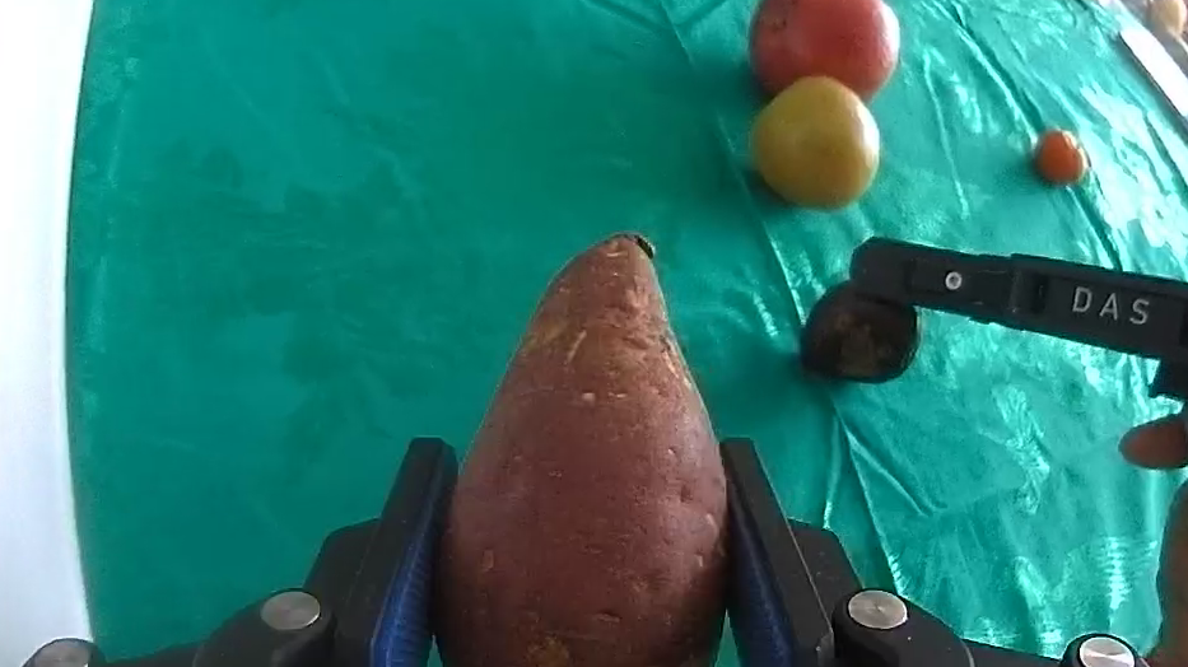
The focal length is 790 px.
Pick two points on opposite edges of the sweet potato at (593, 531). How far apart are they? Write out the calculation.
True size ≈ 3.7 cm
Opposite edges: (450, 506), (727, 556)
Apparent size = √((727 - 450)² + (556 - 506)²) = 281 px
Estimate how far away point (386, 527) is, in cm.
9.3
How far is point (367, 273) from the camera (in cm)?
24.4
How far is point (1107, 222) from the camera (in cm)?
38.8
